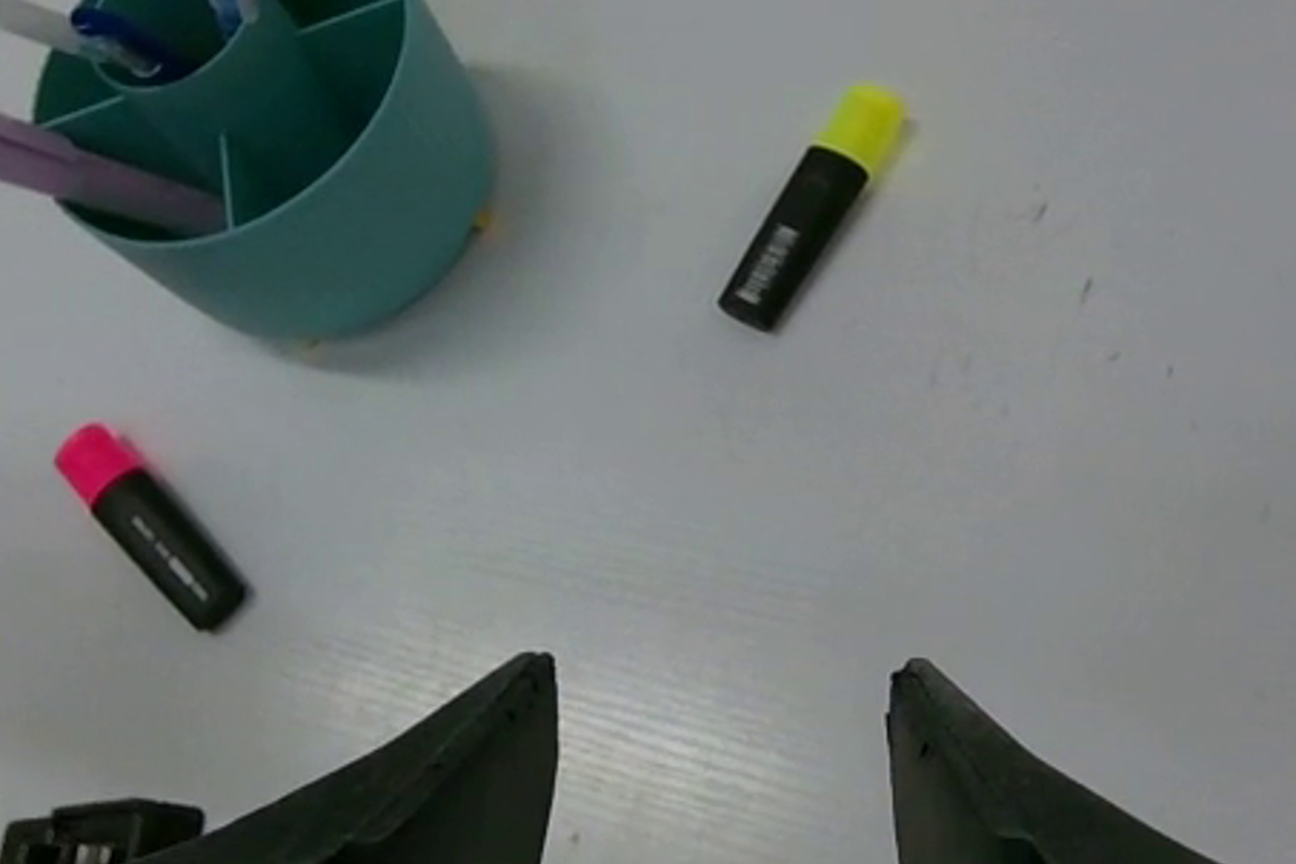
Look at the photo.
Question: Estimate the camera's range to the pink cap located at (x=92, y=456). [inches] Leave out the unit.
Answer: 17.7

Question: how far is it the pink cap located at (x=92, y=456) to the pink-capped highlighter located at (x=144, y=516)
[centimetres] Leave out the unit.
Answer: 3.9

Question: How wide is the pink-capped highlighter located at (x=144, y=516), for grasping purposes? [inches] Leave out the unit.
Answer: 1.1

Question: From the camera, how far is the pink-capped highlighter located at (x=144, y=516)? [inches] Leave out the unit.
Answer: 17.2

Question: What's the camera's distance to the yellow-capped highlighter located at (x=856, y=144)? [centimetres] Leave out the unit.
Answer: 42.9

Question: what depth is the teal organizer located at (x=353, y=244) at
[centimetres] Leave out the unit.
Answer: 39.9

